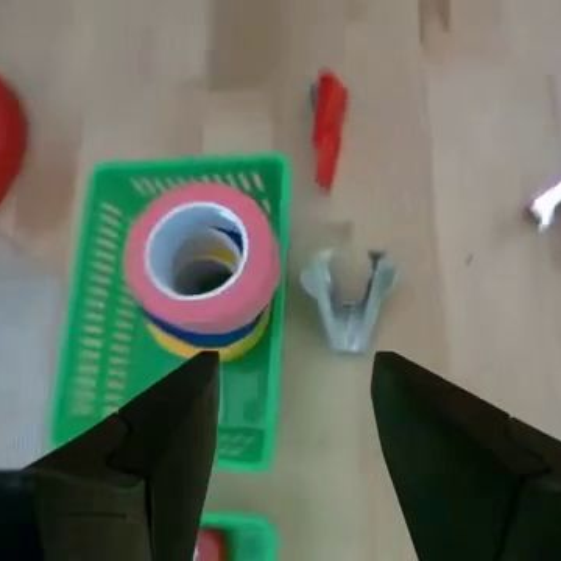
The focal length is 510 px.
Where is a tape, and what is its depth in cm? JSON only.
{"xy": [206, 301], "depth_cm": 20.1}
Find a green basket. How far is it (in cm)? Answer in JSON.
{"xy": [112, 359], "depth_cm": 28.8}
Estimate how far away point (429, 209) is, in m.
0.291
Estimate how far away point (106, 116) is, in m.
0.368
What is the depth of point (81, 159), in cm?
36.3
